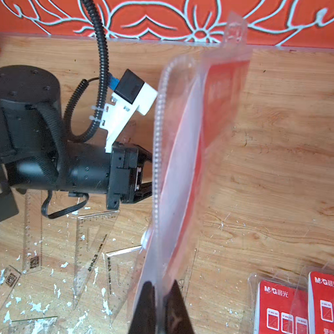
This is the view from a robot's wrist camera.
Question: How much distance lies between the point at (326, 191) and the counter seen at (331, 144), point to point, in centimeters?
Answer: 7.5 cm

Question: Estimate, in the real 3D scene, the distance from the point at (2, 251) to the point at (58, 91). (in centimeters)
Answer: 30.3 cm

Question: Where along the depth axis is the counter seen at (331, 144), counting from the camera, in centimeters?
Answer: 35.5 cm

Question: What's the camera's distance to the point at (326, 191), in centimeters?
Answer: 33.0 cm

